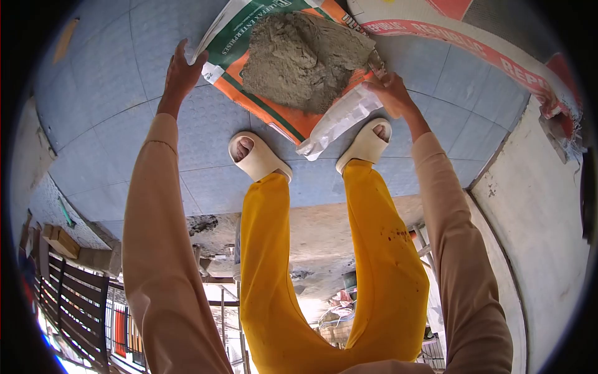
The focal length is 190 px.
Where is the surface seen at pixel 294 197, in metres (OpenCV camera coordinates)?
(-0.034, 0.008, 0.831)

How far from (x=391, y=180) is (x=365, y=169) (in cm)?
37.1

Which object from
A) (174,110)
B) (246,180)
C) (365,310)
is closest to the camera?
(174,110)

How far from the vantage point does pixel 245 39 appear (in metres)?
0.294

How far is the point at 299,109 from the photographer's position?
0.462m

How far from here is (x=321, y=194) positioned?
83.7 centimetres

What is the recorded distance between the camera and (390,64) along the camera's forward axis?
39.0 centimetres

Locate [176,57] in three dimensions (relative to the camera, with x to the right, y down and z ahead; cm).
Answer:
(-22.1, -24.3, 21.3)

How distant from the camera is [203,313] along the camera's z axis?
16.7 cm

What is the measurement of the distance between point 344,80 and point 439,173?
329 millimetres

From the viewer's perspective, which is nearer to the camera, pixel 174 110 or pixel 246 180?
pixel 174 110

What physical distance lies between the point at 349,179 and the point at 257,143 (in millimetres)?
302

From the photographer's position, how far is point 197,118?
1.455ft

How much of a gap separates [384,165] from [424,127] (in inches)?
17.55

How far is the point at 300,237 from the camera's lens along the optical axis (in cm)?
137.9

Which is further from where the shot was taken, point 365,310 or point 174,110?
point 365,310

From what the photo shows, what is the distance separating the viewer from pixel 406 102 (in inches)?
12.45

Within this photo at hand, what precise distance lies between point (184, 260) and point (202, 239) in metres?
1.158

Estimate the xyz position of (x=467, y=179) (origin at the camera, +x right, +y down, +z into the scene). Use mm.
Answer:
(1232, -121, 1023)

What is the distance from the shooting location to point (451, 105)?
0.511m

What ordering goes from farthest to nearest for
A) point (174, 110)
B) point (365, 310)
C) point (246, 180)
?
point (246, 180), point (365, 310), point (174, 110)

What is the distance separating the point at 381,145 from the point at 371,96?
0.590 feet
